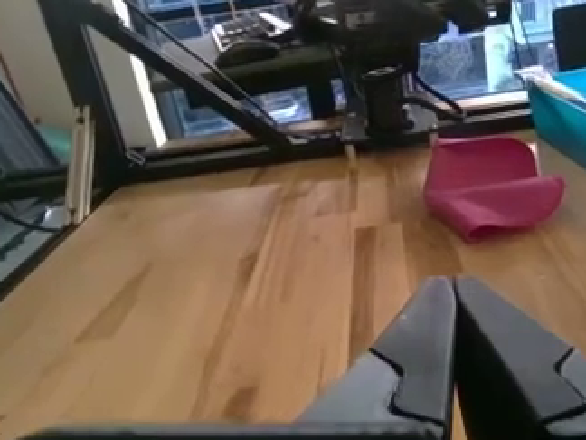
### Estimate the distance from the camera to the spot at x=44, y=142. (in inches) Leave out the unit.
133.4

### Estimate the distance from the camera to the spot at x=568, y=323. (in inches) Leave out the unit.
14.2

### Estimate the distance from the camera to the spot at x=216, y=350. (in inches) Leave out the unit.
16.8

